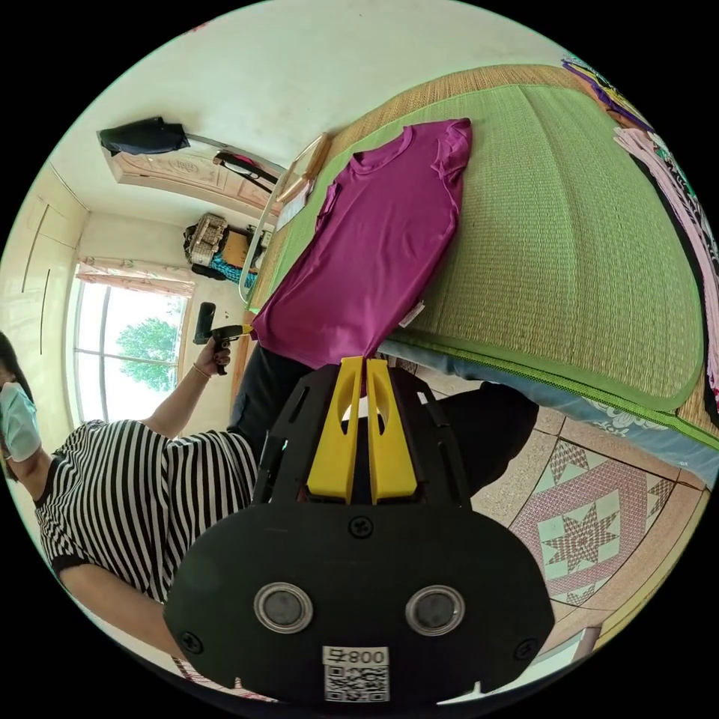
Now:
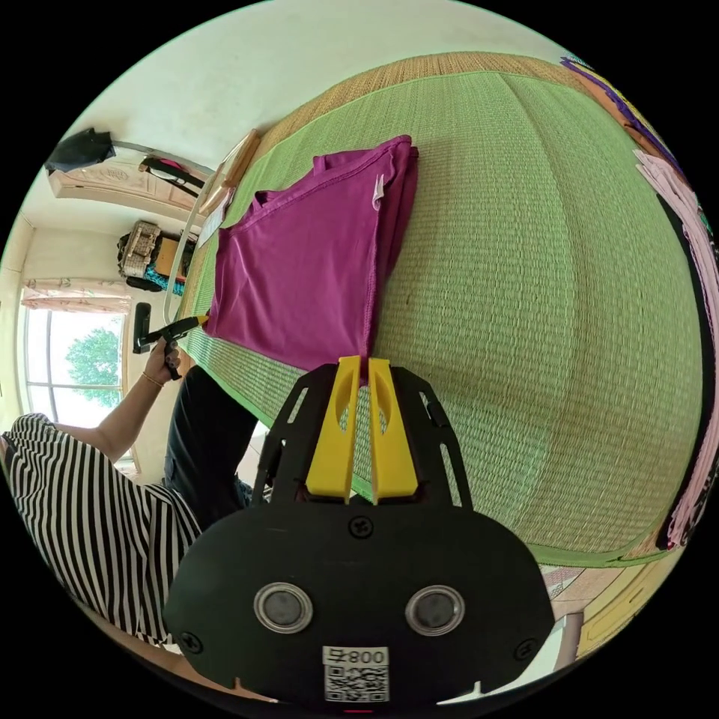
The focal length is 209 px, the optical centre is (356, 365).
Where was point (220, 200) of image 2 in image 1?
[299, 190]
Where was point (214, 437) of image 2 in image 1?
[292, 368]
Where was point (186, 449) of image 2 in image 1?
[263, 376]
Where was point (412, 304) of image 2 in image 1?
[478, 226]
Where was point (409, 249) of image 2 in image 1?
[472, 200]
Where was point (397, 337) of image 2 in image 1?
[470, 243]
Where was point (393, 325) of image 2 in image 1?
[467, 238]
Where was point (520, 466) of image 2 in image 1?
[563, 302]
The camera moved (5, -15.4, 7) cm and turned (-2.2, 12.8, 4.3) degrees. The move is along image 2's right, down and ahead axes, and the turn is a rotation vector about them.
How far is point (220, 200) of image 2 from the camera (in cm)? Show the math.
In image 1: (299, 190)
Lens distortion: too large to triangulate
Depth by eye ~ 53.1 cm
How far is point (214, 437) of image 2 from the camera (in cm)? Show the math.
In image 1: (292, 368)
Lens distortion: too large to triangulate
Depth by eye ~ 38.5 cm
